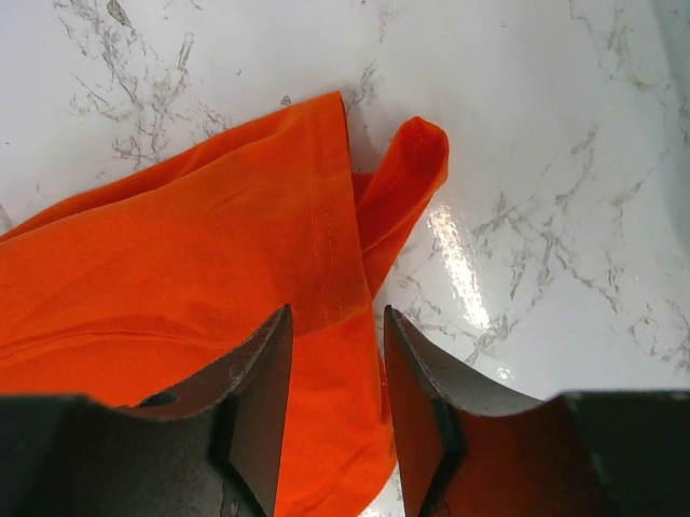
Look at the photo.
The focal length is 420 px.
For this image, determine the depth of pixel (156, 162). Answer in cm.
22.0 centimetres

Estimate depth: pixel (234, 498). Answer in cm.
7.0 centimetres

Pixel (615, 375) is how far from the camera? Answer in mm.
219 millimetres

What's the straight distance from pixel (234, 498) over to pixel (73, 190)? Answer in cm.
21.7 centimetres

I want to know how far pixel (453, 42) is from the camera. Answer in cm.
19.8 centimetres

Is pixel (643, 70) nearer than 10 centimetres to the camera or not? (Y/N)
N

